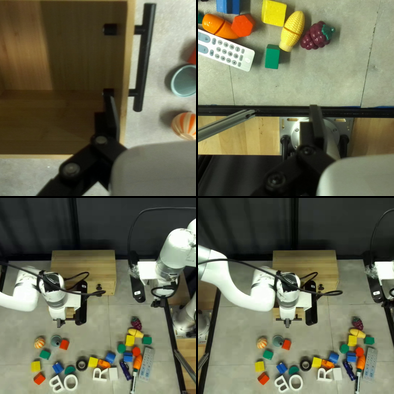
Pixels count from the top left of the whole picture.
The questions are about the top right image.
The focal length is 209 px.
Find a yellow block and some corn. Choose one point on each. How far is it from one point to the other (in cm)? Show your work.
Yellow block: at (274, 13), depth ~ 38.5 cm
Corn: at (293, 29), depth ~ 39.1 cm
Offset across the image ~ 4.6 cm
Depth offset = 39.1 - 38.5 = 0.6 cm
Distance = sqrt(offset across the image**2 + depth offset**2) = sqrt(4.6**2 + 0.6**2) = 4.6 cm
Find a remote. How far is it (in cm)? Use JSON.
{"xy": [216, 47], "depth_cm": 42.0}
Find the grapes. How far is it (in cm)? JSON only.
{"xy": [317, 35], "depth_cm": 38.9}
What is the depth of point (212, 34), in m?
0.408
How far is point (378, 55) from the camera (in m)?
0.451
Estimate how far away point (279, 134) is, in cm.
54.8
